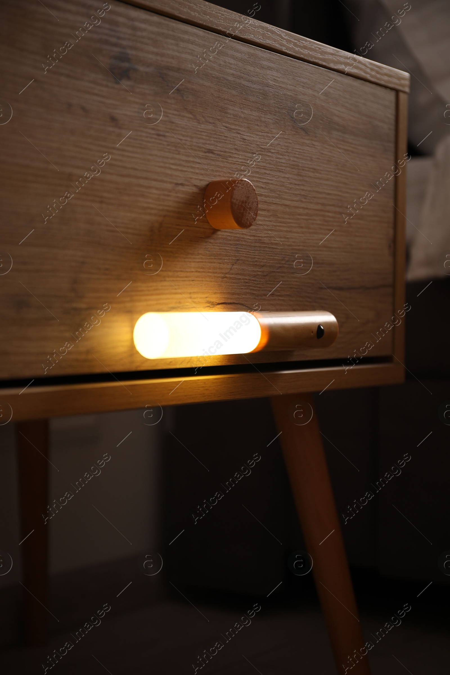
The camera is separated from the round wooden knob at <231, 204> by 28 inches.
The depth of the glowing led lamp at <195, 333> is 28 inches.
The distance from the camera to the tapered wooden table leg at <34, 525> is 41 inches.
